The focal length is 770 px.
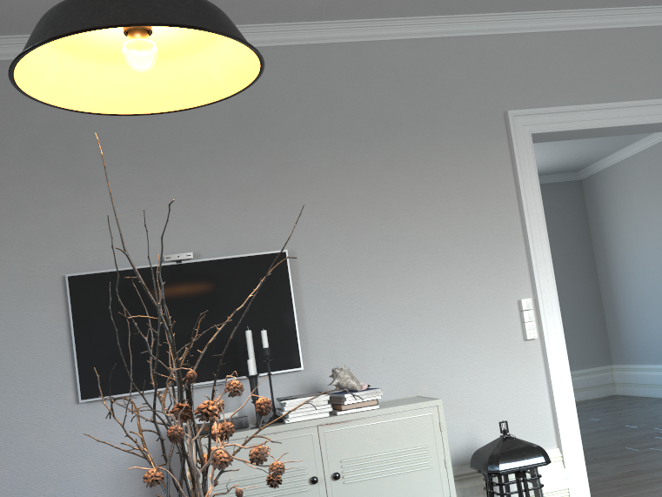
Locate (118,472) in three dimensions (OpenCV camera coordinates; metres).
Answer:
(-1.00, 1.06, 3.65)

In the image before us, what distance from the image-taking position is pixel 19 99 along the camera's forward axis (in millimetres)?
3833

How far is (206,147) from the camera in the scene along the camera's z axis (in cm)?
395

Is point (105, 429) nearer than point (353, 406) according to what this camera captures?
No

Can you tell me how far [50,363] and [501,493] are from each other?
86.0 inches

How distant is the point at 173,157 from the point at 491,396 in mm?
2053

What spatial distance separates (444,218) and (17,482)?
8.05 ft

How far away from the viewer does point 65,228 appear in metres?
3.78

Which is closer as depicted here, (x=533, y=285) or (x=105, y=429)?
(x=105, y=429)

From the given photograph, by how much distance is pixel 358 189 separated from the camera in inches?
160

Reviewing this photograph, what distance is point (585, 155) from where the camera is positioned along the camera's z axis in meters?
8.43

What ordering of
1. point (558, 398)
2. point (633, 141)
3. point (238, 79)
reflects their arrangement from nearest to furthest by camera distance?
point (238, 79), point (558, 398), point (633, 141)

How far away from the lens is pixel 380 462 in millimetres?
3348

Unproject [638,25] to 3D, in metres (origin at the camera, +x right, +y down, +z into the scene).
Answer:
(1.79, -1.30, 4.48)

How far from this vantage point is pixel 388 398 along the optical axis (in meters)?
3.92

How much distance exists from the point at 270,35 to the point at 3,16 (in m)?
1.26

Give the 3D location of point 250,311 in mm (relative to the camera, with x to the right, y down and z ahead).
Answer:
(-399, 311, 3830)

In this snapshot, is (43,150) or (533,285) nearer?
(43,150)

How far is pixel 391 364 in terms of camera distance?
395 cm

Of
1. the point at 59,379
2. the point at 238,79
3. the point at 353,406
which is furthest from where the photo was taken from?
the point at 59,379

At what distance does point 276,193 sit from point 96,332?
3.63 ft

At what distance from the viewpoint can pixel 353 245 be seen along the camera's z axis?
158 inches

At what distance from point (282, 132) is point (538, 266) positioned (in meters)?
1.55
